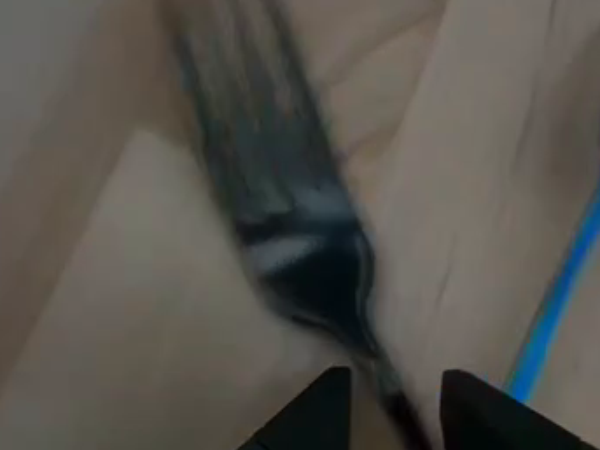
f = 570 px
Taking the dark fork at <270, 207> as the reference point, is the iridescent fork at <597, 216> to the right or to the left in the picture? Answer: right
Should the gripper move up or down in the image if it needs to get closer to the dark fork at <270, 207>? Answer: up
